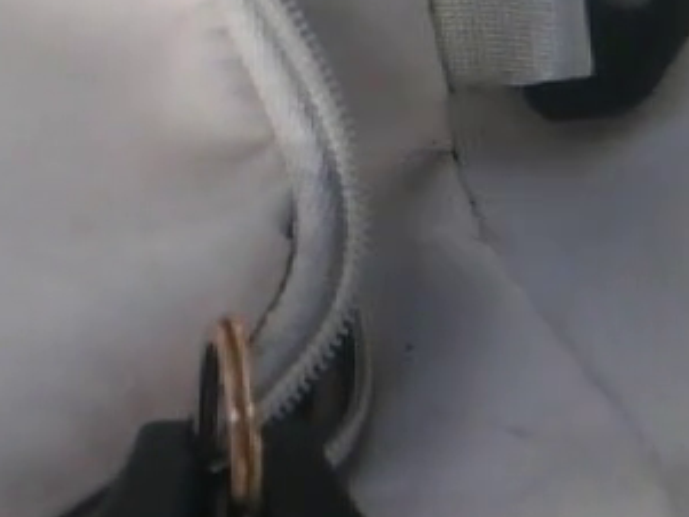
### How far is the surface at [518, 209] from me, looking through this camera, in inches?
It's roughly 6.7 inches from the lens.

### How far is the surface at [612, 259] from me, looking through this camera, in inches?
It's roughly 6.7 inches from the lens.

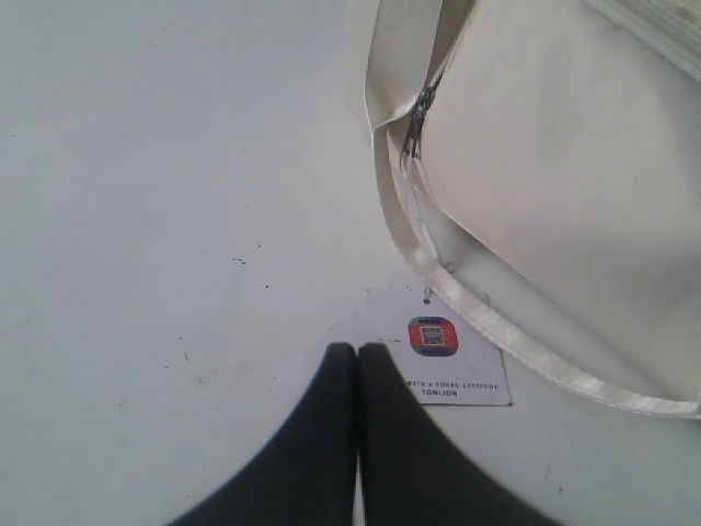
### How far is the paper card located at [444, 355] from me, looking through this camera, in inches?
It's roughly 11.0 inches from the lens.

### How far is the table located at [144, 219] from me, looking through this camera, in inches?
It's roughly 14.0 inches from the lens.

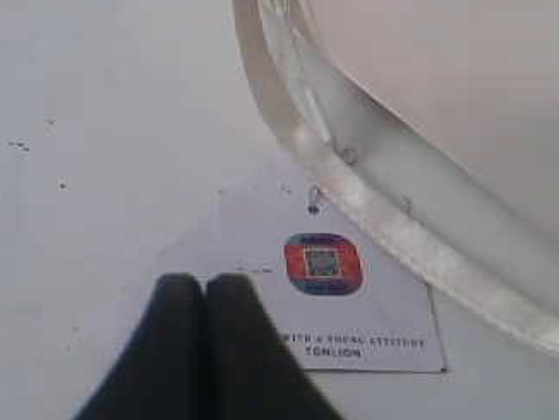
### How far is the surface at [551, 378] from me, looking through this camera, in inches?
It's roughly 11.0 inches from the lens.

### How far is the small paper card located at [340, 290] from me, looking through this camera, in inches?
It's roughly 11.4 inches from the lens.

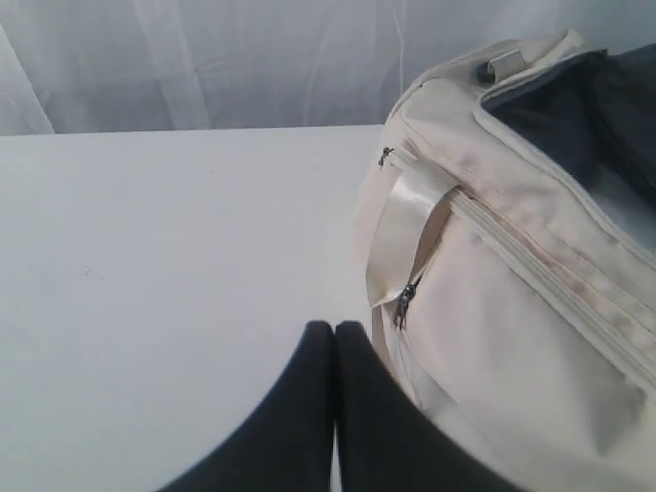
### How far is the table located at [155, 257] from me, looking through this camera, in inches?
It's roughly 22.0 inches from the lens.

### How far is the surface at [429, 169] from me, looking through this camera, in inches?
It's roughly 14.4 inches from the lens.

